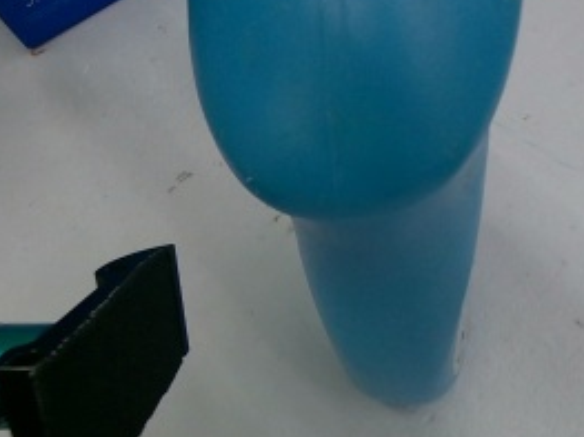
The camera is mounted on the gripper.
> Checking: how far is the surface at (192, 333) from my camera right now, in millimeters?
220 millimeters from the camera.
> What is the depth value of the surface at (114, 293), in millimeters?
I'd say 79 millimeters.
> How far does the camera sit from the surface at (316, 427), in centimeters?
The depth is 18.4 centimeters.
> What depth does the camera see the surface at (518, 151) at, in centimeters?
Maybe 22.8 centimeters.
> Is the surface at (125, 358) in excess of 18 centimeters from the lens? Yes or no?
No.
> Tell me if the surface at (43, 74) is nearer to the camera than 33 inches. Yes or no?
Yes.
